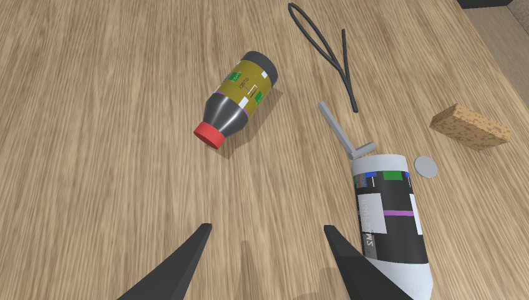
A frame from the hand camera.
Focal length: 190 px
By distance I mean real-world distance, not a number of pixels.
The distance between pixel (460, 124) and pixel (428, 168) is 5.8 cm.
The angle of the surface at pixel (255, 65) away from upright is 81°.
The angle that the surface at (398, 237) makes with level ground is 18°.
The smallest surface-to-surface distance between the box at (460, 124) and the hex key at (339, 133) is 8.2 cm.
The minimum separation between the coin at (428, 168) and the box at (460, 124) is 4.0 cm.
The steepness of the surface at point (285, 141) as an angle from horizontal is 0°.
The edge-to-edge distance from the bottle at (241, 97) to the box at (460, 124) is 19.4 cm.
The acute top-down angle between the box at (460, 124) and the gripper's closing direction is 31°.
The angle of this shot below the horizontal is 71°.
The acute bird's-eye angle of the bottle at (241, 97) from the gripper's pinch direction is 60°.
